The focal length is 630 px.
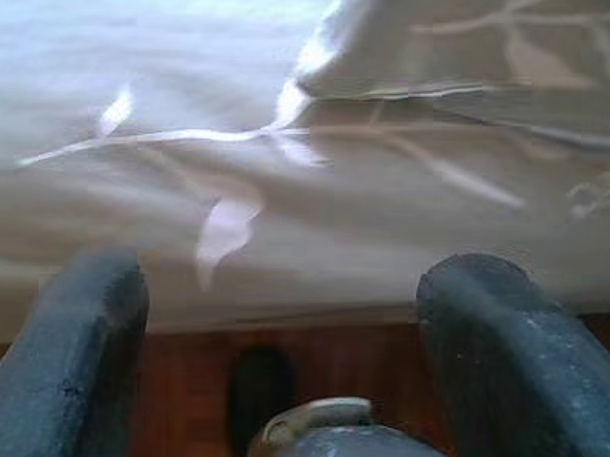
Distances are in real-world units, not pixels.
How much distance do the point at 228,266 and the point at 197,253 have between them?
0.013 metres

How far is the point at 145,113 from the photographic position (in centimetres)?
22.1

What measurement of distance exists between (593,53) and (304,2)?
0.097 metres

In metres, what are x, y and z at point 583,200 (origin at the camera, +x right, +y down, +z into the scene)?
(0.100, -0.010, 0.239)

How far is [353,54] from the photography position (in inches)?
8.00

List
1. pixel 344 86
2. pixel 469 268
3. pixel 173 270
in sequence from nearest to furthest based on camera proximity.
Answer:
pixel 469 268, pixel 344 86, pixel 173 270

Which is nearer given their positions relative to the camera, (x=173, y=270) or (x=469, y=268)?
(x=469, y=268)

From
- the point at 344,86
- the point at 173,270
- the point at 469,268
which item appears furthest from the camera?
the point at 173,270

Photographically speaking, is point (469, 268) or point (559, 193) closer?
point (469, 268)

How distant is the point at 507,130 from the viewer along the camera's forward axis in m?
0.227

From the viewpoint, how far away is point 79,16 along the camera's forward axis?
0.217 metres

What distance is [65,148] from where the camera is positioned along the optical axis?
0.220 m

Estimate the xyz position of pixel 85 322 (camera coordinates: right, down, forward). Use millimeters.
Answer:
(-25, 11, 70)

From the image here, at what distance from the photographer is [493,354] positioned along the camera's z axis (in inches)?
3.12

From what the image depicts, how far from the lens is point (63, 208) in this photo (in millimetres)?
226

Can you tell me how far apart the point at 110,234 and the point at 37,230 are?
28mm

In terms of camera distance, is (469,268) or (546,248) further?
(546,248)

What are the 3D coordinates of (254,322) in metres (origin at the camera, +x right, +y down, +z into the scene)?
(-0.022, 0.040, 0.262)

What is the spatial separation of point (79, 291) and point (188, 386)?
23.94 inches

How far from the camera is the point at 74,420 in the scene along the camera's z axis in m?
0.058

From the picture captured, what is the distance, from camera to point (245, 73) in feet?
0.732

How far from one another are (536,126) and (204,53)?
0.118 metres

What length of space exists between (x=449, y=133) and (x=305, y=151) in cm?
5.0
